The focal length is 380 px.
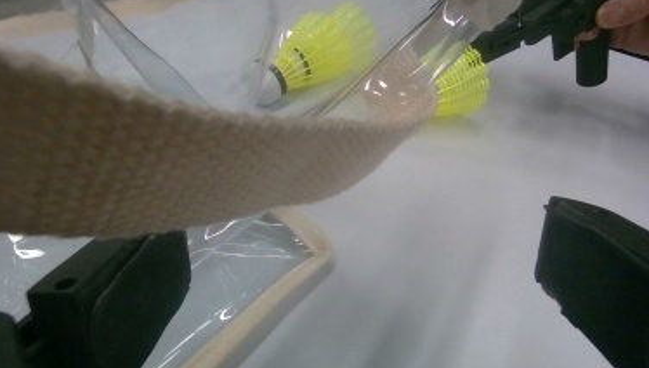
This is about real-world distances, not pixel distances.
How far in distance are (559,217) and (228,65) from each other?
31.0cm

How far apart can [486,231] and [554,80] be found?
0.271 metres

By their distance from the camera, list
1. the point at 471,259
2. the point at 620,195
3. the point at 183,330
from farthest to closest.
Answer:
the point at 620,195, the point at 471,259, the point at 183,330

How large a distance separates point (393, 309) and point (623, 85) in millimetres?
424

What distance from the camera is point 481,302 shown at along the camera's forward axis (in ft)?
0.594

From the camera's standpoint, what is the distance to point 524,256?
0.208 m

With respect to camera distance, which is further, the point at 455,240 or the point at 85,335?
the point at 455,240

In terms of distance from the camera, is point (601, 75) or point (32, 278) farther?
point (601, 75)

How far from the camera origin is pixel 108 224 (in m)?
0.039

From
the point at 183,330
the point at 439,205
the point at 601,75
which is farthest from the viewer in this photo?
the point at 601,75

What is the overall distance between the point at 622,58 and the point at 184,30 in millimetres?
538

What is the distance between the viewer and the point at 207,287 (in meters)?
0.165

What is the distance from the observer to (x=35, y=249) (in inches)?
6.75

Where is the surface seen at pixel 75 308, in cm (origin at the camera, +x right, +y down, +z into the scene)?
(-3.6, 1.8, 5.4)

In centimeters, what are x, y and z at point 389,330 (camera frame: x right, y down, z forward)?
(2.9, 6.4, 16.4)

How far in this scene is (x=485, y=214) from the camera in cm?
23.0

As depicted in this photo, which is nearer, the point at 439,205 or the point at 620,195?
the point at 439,205

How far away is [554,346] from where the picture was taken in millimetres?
169

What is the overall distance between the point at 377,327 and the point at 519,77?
338 millimetres

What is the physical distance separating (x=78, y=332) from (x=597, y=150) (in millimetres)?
365

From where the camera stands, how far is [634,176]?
0.284 m

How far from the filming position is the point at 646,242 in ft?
0.230

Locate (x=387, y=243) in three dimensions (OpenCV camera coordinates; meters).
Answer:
(0.034, 0.032, 0.201)
